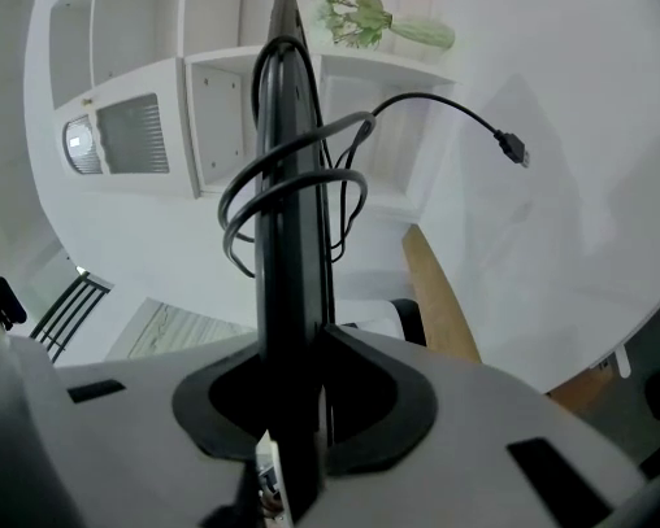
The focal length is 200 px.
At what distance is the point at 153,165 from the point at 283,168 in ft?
1.620

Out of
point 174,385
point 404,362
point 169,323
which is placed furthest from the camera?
point 169,323

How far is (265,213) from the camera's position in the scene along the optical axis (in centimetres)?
7.2

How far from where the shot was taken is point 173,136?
278 millimetres

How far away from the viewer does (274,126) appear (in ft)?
0.245

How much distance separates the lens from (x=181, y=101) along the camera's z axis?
234mm

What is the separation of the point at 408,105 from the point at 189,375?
1.988 feet

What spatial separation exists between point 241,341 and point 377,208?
1.424ft

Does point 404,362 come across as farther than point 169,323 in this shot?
No

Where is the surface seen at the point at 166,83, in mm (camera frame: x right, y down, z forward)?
(-302, -329, 200)

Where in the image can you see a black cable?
(322, 166)

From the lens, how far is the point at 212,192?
0.401 m

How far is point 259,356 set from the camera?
0.253ft

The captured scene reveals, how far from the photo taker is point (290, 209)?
2.92 inches

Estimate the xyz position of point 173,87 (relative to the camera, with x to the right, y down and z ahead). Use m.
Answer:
(-0.287, -0.319, 0.208)

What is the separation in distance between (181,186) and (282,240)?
0.460 metres

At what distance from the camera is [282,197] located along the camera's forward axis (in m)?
0.071

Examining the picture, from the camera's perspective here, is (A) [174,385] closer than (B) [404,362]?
Yes
